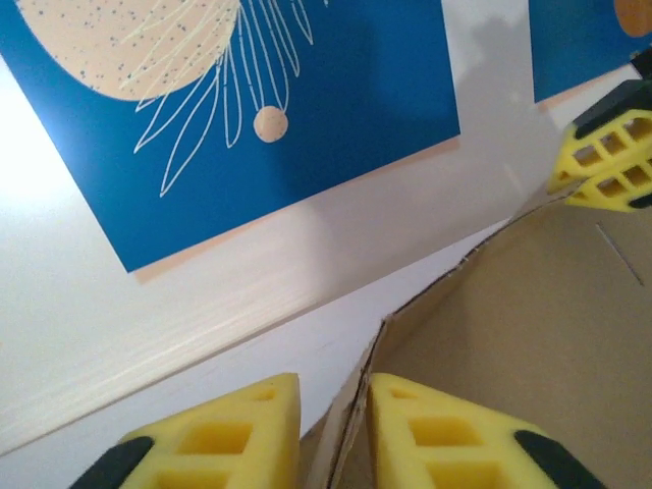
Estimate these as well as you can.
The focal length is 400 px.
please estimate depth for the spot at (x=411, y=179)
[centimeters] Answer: about 49.4 cm
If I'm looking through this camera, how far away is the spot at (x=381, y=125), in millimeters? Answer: about 457 mm
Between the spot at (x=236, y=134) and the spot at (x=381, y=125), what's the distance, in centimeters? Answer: about 16.5 cm
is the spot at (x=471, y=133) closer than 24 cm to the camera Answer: no
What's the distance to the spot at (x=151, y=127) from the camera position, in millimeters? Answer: about 368 mm
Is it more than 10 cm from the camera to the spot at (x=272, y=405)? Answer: no
